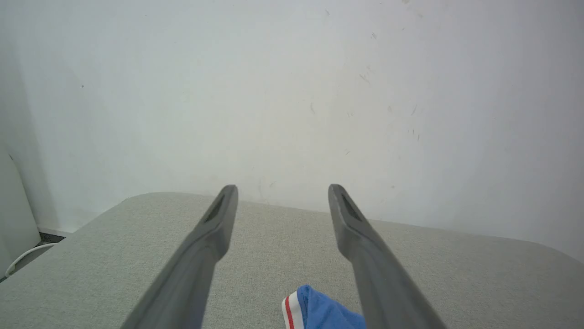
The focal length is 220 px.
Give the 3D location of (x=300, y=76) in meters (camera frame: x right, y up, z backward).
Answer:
(0.025, 0.203, -0.561)

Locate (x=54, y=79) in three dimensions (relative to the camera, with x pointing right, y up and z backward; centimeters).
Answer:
(-63.5, 21.0, -57.2)

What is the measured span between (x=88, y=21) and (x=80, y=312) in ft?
2.09

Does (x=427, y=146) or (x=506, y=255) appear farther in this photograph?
(x=427, y=146)

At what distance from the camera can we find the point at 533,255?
0.43 metres

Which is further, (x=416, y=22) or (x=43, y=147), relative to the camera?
(x=43, y=147)

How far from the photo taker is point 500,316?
0.918 feet

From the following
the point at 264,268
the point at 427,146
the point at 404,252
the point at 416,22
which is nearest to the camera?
the point at 264,268

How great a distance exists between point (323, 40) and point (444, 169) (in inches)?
19.20

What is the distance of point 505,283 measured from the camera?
339mm

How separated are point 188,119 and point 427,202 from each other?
0.73 meters

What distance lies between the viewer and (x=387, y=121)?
0.59m

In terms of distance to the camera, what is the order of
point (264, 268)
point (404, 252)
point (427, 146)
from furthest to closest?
point (427, 146) > point (404, 252) > point (264, 268)

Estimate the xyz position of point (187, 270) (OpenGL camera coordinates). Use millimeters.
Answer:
(-28, -31, -62)

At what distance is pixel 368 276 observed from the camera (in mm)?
65

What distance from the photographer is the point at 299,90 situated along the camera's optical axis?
1.877ft

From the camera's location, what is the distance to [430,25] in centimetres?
51.4

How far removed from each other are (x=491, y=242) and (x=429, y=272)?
22.8cm

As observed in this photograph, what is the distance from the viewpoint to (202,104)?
58.8cm

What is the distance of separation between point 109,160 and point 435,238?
2.844 feet

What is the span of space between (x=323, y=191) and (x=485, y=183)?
477 mm

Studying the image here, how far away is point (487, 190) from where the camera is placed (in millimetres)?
648

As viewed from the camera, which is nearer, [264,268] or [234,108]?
[264,268]
